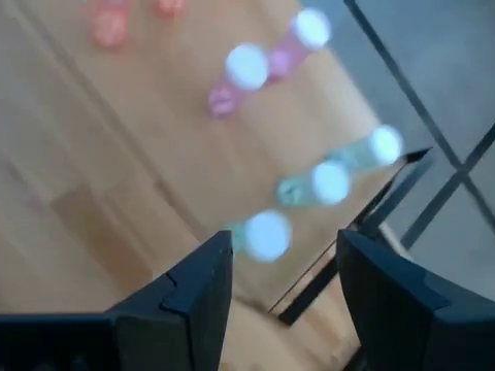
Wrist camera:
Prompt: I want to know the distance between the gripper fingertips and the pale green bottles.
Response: Around 85mm to the pale green bottles.

